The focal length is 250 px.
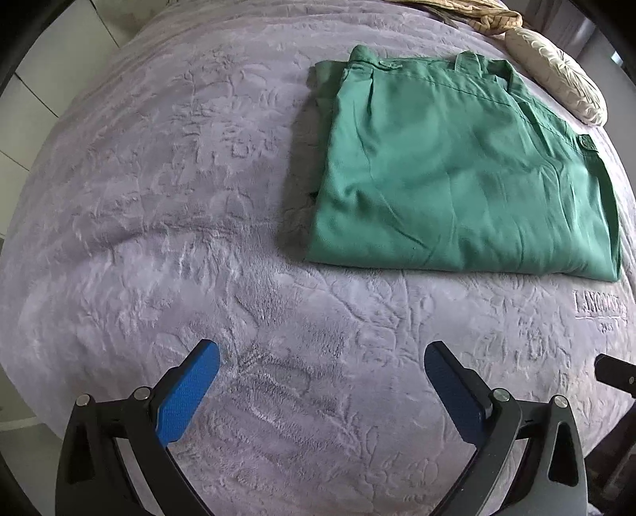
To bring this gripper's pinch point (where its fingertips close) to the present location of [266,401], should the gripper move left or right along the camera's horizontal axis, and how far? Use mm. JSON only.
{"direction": "left", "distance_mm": 45}

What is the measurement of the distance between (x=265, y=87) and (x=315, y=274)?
236mm

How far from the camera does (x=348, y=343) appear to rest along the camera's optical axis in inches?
8.01

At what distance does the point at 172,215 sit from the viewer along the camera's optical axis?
22.6cm

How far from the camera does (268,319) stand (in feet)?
0.682

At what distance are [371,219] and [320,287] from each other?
2.91 inches

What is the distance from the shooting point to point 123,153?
0.233m

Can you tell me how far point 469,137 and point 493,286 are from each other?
16.5cm

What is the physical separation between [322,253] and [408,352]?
11.8cm

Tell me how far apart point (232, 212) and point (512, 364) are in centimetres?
33.7

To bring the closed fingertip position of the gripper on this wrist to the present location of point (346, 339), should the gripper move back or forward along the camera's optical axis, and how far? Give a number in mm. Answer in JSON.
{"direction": "forward", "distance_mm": 74}

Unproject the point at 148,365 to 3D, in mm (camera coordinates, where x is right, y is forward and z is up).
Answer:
(-174, 194, -97)

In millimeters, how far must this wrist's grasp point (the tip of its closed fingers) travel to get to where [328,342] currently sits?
79

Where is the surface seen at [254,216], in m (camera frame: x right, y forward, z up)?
(-0.061, 0.227, 0.053)

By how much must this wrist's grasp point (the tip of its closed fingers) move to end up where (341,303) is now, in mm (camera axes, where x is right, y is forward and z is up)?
(21, 81, 7)

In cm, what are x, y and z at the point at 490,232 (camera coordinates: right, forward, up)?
(17.1, 19.7, 3.8)

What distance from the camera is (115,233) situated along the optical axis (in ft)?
0.722

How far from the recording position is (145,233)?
22.3 centimetres

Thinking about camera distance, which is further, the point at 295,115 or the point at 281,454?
the point at 295,115

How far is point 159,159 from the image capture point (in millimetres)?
234

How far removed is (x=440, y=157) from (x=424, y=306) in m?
0.150

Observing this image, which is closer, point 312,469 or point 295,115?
point 312,469

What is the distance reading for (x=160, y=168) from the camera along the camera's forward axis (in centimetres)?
23.2

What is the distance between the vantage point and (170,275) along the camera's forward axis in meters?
0.215
